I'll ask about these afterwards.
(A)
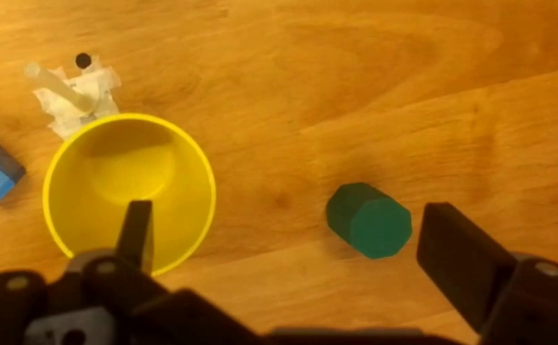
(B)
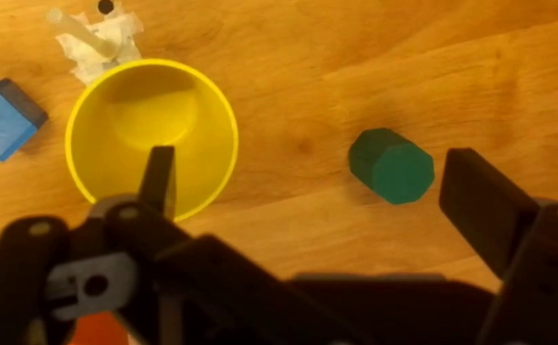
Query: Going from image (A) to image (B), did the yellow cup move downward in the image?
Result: no
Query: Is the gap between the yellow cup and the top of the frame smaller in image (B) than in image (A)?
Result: yes
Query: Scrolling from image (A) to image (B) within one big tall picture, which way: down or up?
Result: down
